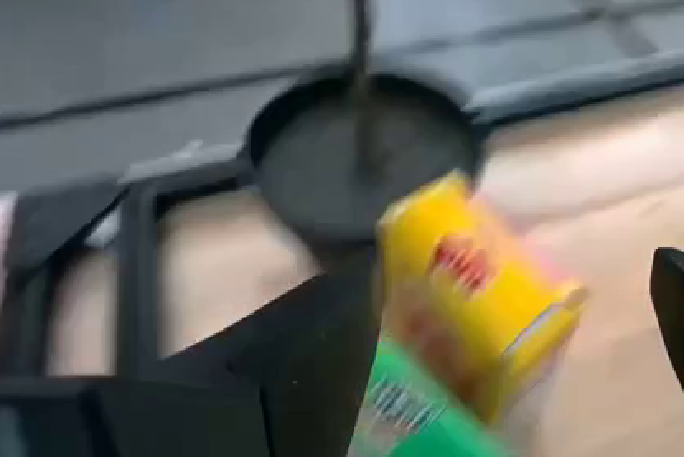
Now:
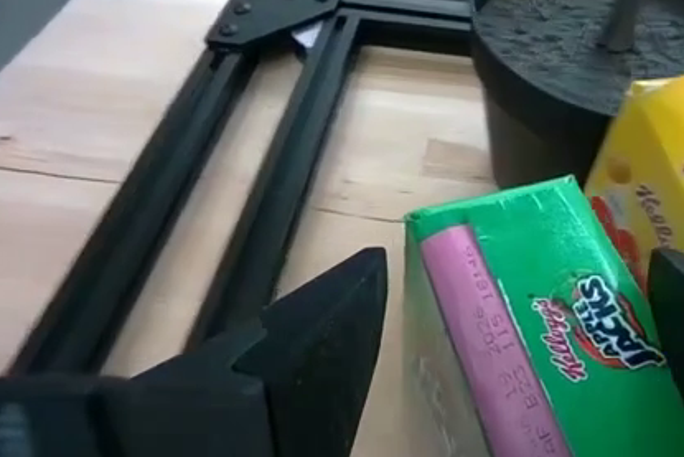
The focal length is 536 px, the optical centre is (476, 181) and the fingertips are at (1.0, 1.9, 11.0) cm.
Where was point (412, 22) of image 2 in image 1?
[200, 183]
